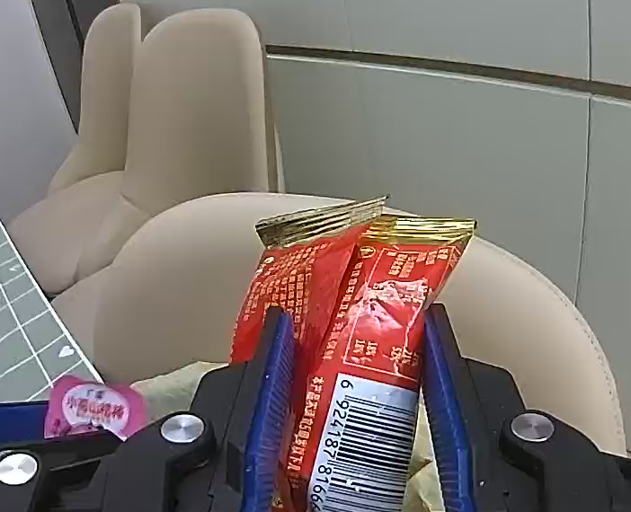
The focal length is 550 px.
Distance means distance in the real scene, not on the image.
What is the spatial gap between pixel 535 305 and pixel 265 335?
179 mm

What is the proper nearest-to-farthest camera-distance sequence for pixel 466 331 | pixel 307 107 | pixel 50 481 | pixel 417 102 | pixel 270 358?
pixel 50 481 < pixel 270 358 < pixel 466 331 < pixel 417 102 < pixel 307 107

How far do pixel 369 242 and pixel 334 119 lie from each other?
3.063 ft

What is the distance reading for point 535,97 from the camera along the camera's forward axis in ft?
2.336

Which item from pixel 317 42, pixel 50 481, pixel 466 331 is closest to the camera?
pixel 50 481

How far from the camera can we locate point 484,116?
79.3 cm

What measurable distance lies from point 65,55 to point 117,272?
1.881m

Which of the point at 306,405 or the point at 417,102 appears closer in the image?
the point at 306,405

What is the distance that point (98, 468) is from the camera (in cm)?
7.5

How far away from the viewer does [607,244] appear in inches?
30.01

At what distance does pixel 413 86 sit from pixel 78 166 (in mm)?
1070

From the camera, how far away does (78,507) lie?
0.223 feet

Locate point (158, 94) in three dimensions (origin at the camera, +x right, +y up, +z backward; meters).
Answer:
(-0.303, 0.300, -1.001)

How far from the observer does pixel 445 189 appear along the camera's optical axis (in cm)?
93.3

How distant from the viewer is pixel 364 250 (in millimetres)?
126

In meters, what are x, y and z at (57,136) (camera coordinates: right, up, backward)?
(-1.132, 0.491, -2.207)

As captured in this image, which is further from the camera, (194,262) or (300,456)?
(194,262)

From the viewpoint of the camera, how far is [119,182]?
1.415 m

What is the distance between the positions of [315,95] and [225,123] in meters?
0.214

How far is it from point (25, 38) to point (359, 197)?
1.713 m

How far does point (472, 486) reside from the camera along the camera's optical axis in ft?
0.236

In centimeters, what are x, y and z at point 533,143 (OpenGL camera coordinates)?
(31.9, 16.0, -75.8)

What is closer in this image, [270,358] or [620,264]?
[270,358]
